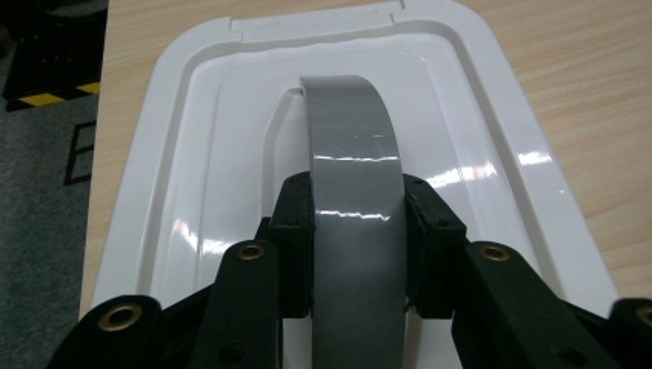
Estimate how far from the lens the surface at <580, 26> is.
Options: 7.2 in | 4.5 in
7.2 in
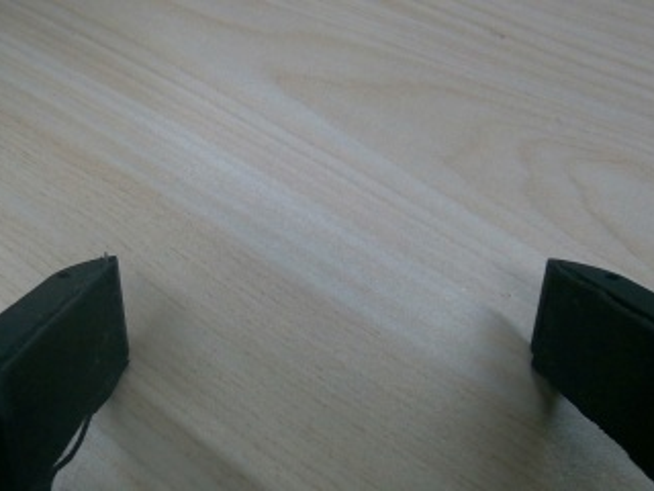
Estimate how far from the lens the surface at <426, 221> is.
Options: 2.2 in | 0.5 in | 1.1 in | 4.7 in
4.7 in
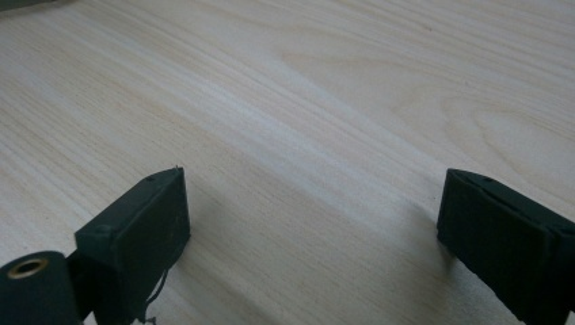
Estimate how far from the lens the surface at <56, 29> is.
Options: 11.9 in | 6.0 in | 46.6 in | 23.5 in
6.0 in
